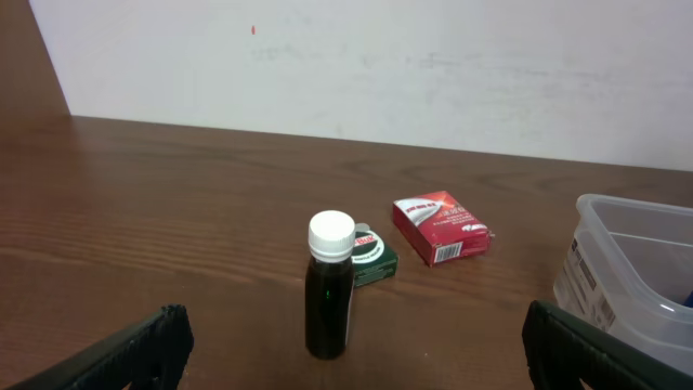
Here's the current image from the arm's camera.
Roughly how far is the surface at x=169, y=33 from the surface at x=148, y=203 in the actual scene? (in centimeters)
29.4 cm

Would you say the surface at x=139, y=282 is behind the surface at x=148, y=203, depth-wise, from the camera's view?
no

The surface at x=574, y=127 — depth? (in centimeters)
56.8 cm

